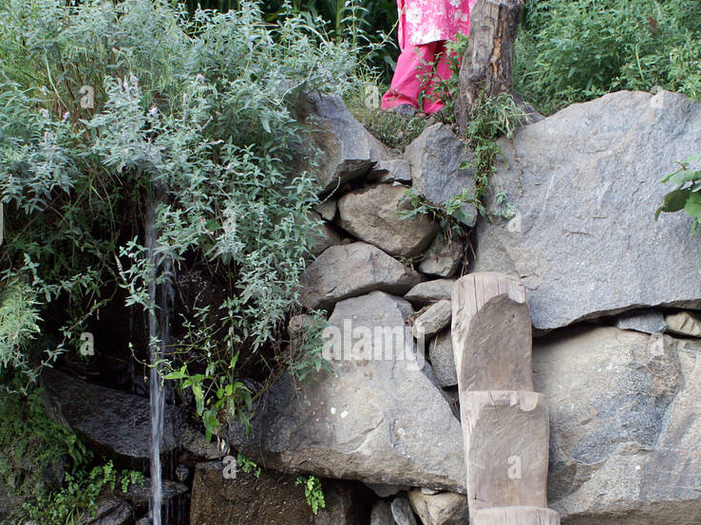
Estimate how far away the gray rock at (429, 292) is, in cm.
440.2
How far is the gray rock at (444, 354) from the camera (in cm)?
427.7
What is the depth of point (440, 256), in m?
4.441
